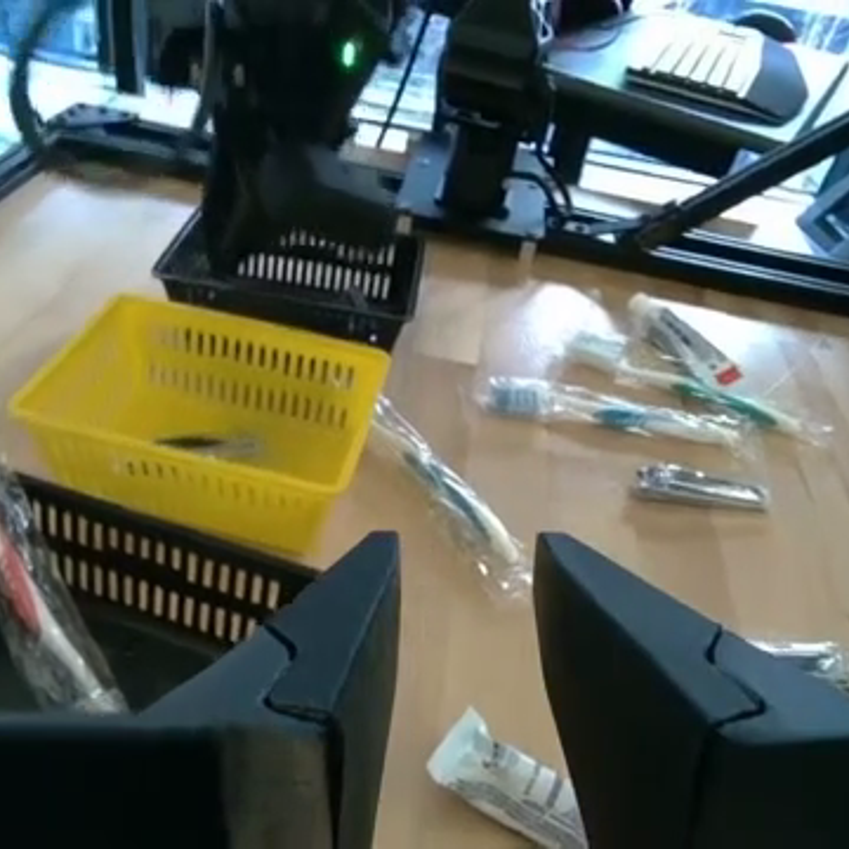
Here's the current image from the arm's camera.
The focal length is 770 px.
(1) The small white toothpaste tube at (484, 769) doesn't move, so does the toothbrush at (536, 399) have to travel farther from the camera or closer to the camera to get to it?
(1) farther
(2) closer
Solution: (2) closer
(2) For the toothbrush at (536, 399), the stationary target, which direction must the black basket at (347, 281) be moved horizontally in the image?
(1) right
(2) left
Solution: (1) right
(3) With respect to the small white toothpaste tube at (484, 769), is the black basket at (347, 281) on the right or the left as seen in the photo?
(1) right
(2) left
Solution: (2) left
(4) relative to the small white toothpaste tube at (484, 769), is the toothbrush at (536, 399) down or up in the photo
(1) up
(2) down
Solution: (1) up
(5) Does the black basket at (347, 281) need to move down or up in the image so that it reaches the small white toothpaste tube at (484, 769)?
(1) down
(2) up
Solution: (1) down
